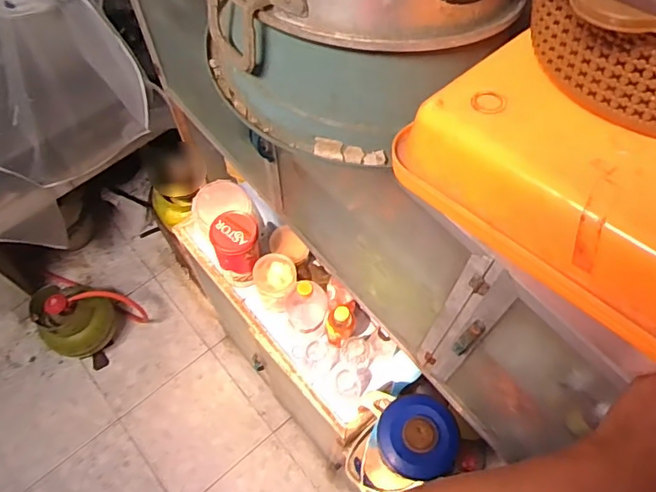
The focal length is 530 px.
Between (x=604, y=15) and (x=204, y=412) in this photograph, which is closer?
(x=604, y=15)

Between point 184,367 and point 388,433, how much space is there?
1377 mm

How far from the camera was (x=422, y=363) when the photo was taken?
73.0 cm

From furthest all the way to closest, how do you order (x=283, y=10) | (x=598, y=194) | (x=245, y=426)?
(x=245, y=426), (x=283, y=10), (x=598, y=194)

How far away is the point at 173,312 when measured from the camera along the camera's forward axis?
2.052 meters

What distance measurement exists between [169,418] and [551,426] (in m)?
1.692

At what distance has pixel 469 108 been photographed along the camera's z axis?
34.6cm

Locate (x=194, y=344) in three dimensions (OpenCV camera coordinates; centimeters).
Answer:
(-53.0, 38.9, 209.7)

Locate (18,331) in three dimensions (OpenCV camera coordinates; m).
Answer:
(-1.332, 0.370, 2.278)

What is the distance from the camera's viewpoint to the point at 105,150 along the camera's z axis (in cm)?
178.4

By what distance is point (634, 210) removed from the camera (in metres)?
0.289

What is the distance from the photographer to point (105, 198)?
7.810ft

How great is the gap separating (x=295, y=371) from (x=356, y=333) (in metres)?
0.157

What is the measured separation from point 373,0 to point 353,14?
0.055ft

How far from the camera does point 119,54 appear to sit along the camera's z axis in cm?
152.9

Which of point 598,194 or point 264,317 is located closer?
point 598,194

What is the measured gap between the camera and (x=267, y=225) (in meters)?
1.280

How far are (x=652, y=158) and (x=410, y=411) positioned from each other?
2.270ft

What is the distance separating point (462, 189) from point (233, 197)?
93.7cm

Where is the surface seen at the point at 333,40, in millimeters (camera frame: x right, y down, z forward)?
(4, -146, 376)

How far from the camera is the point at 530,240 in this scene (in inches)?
12.84

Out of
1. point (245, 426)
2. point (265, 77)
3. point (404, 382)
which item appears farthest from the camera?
point (245, 426)

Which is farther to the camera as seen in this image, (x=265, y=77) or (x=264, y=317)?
(x=264, y=317)
